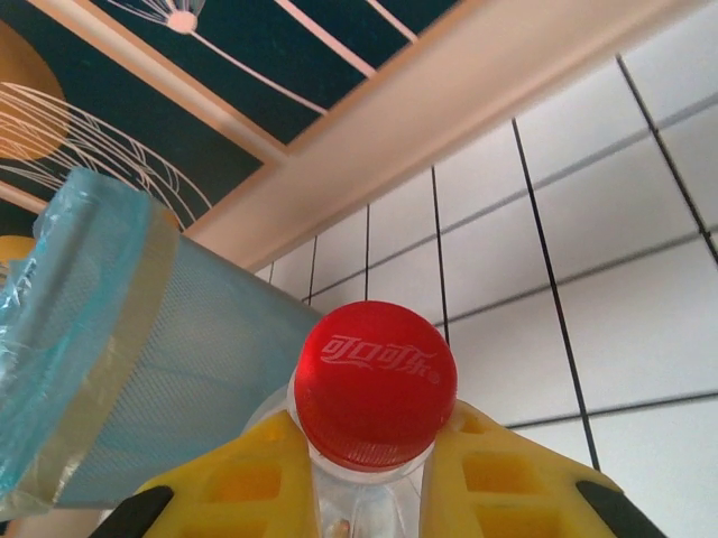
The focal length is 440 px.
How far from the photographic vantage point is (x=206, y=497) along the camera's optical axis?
0.062 metres

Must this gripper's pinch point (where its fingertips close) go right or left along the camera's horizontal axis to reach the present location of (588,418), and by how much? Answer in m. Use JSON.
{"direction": "right", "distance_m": 0.148}

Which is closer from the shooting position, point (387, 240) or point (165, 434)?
point (165, 434)

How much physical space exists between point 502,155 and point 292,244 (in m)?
0.343

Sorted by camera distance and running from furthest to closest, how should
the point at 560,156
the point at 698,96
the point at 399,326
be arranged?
the point at 560,156 > the point at 698,96 > the point at 399,326

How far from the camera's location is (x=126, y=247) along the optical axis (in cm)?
28.6

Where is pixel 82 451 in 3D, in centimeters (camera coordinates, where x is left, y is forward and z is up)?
(16.6, 26.4, -10.7)

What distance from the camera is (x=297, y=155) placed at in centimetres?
55.6

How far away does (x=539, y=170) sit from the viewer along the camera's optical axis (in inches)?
15.67

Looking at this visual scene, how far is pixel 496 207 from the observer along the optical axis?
41.5 centimetres

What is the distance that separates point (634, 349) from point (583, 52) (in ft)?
0.963

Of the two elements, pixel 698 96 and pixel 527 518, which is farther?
pixel 698 96

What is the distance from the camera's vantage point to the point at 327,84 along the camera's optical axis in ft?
1.549

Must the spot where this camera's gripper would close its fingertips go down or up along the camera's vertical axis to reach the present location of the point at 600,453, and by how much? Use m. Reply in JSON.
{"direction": "down", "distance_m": 0.077}

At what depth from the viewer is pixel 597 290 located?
31.6 cm

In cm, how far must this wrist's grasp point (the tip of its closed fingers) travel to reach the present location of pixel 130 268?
24.3

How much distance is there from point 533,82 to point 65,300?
0.448 m

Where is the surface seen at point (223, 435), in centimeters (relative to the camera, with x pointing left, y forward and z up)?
(10.0, 32.7, -12.0)

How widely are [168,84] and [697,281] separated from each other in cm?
51.1

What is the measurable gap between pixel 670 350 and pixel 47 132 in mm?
673

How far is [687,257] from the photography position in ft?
0.932

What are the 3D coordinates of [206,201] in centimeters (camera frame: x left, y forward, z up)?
(21.8, 63.6, 10.4)

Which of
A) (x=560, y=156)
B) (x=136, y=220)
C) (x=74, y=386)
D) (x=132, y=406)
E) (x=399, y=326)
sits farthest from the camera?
(x=560, y=156)

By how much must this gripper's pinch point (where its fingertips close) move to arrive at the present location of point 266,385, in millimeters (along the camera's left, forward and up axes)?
(76, 262, -55)

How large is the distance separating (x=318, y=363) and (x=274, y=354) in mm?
302

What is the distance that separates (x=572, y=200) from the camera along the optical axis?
36.1 cm

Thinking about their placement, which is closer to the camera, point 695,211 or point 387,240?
point 695,211
